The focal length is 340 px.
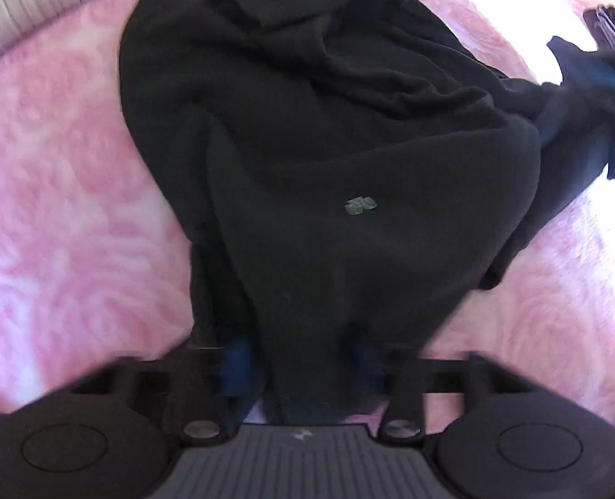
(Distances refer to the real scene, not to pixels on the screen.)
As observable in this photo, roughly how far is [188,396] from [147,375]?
18 millimetres

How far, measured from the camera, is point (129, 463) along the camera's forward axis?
0.045m

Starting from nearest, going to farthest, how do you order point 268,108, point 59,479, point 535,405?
point 59,479 → point 535,405 → point 268,108

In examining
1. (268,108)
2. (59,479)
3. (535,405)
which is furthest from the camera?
(268,108)

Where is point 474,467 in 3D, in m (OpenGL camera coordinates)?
(0.029, -0.037, -0.044)

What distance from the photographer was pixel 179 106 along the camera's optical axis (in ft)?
0.631

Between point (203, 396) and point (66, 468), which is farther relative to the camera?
point (203, 396)

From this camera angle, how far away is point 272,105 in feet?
0.638

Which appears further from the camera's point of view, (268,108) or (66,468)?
(268,108)

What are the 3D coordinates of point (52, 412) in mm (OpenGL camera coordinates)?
(-56, -35, -53)

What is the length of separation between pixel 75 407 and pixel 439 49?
324 mm

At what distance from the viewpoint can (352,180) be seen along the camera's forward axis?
181 mm

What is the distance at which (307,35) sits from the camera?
7.90 inches

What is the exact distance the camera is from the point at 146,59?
201mm

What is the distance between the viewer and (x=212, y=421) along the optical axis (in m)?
0.060

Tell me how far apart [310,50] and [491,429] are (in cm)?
22.7

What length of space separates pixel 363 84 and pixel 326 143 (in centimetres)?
5.8

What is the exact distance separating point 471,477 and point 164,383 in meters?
0.076

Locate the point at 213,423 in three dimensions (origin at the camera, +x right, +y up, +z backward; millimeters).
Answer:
(-19, -35, -60)

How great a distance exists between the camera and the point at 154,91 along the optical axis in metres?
0.193

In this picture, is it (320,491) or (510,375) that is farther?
(510,375)

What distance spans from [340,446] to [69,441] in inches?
2.09

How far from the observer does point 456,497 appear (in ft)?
0.131
